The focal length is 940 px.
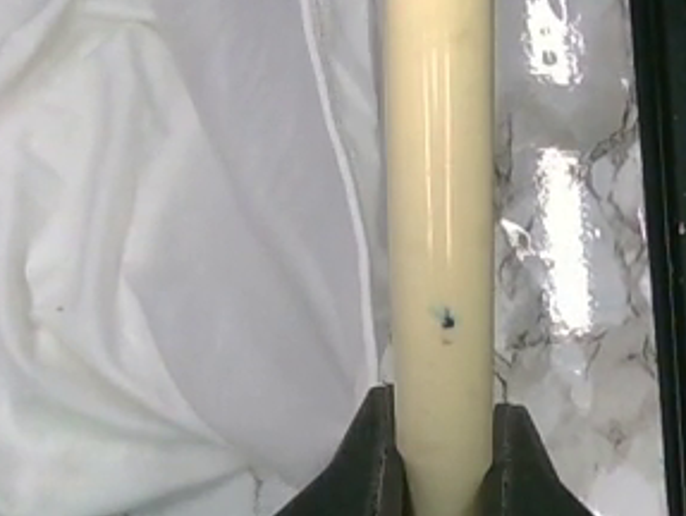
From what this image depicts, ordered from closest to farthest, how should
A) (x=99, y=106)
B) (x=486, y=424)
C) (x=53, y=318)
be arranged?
(x=486, y=424) < (x=53, y=318) < (x=99, y=106)

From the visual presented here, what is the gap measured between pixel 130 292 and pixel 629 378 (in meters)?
0.19

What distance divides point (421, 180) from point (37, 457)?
27.6cm

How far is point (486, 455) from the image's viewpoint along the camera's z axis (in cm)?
10.9

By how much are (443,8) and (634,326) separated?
0.29 m

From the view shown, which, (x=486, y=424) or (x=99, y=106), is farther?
(x=99, y=106)

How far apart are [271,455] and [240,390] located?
26 mm

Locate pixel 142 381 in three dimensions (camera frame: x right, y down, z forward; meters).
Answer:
(-0.069, 0.044, 0.343)

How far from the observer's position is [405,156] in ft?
0.33

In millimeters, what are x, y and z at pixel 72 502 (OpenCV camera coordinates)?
(-91, 85, 338)

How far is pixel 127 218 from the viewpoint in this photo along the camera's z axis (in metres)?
0.36

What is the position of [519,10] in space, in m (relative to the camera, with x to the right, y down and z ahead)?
(0.075, -0.104, 0.393)

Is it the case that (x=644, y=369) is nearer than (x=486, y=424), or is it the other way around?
(x=486, y=424)

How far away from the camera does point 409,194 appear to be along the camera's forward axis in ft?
0.33

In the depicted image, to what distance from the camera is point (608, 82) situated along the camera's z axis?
385 millimetres

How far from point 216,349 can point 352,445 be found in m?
0.23

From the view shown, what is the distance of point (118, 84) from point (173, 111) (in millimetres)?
23

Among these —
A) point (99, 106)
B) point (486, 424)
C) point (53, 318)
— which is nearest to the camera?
point (486, 424)

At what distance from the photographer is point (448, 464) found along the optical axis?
0.348 feet

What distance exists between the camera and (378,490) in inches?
4.06

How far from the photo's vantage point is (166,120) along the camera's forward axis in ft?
1.25

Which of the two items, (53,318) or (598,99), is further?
(598,99)

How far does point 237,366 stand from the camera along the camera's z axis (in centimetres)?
33.0
